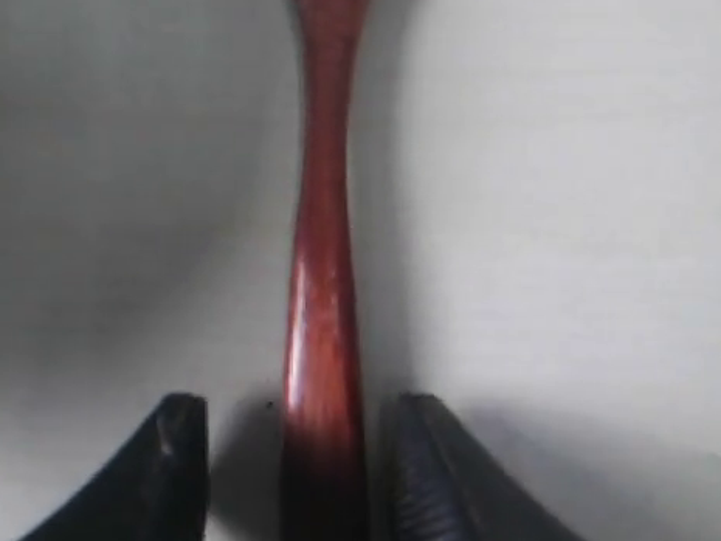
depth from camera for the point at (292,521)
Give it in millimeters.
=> around 120 millimeters
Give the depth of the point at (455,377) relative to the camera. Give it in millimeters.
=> around 134 millimeters
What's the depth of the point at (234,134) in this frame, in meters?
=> around 0.142 meters
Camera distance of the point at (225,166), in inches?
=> around 5.5 inches
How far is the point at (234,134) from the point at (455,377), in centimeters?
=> around 6.0 centimeters
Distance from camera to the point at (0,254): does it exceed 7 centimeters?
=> yes
